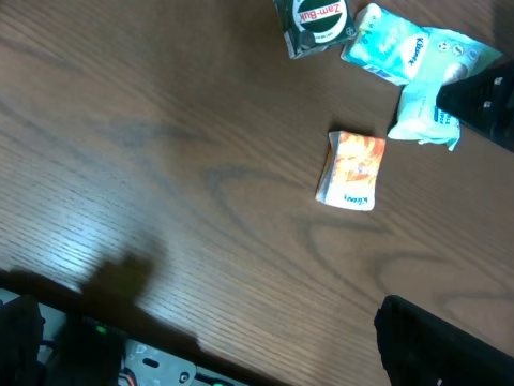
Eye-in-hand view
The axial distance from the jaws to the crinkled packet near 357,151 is 250 mm.
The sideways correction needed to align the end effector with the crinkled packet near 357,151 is 147 mm right.
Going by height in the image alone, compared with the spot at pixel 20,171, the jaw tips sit lower.
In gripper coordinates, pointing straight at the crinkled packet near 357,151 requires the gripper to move down.
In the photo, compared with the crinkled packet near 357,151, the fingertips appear lower.
